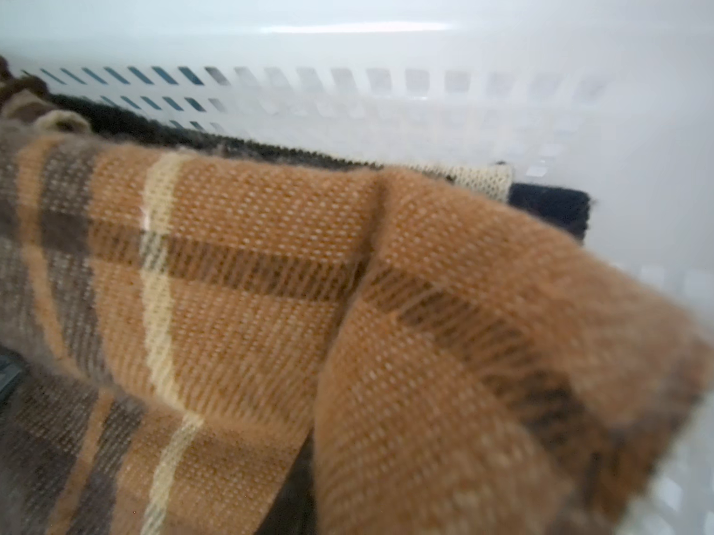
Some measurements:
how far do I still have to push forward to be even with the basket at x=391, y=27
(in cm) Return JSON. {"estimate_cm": 3.2}
